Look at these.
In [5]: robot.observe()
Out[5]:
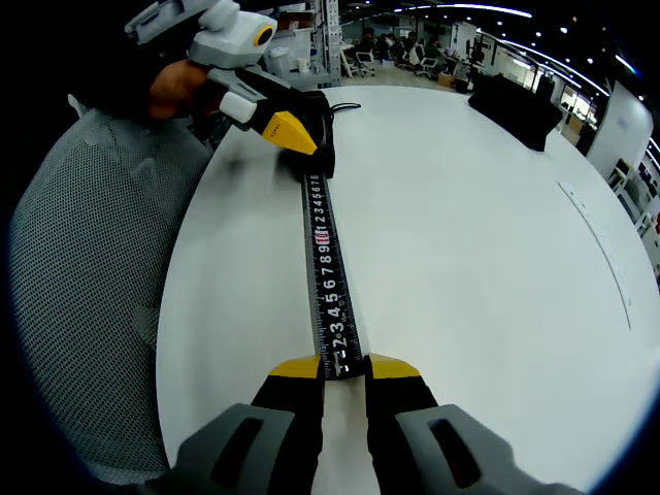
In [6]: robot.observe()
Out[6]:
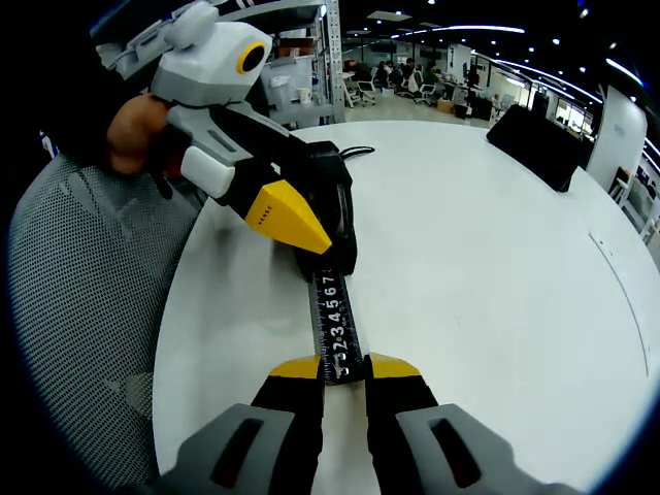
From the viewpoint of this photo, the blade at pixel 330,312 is 13.0 cm away.
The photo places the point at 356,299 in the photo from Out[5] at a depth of 14.8 cm.
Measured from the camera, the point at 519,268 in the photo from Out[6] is 15.3 cm away.
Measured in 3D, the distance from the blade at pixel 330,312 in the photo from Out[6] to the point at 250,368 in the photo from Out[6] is 6.7 cm.
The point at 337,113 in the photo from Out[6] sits 81.0 cm from the camera.
